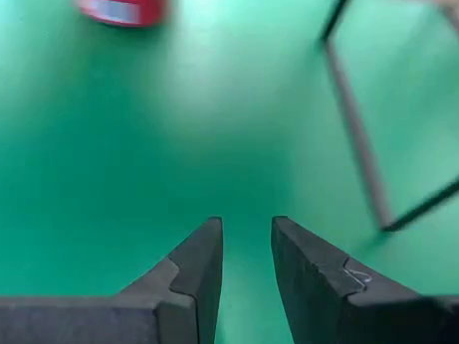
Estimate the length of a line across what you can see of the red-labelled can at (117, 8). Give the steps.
Physical size ≈ 6.4 cm
Opposite edges: (81, 8), (163, 8)
Apparent size = 163 - 81 = 82 px
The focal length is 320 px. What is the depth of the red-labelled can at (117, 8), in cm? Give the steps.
Depth = focal length × physical size / apparent size = 320 × 6.4 / 82 = 25.0 cm
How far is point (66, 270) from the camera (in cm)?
15.5
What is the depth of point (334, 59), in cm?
28.4
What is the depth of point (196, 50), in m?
0.257
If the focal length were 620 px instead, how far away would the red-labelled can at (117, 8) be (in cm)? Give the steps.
Depth = focal length × physical size / apparent size = 620 × 6.4 / 82 = 48.4 cm
